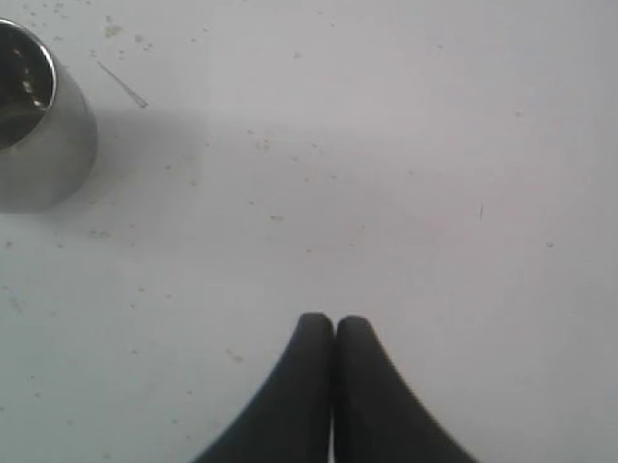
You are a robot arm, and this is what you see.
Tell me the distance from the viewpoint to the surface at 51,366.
31.6 centimetres, roughly.
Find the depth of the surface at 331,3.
Roughly 40.3 centimetres.
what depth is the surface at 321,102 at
Approximately 37.8 centimetres.
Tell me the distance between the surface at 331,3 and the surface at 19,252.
I get 24.1 centimetres.
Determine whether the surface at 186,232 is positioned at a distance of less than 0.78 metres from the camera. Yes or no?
Yes
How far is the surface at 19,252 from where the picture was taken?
Around 33.3 centimetres.
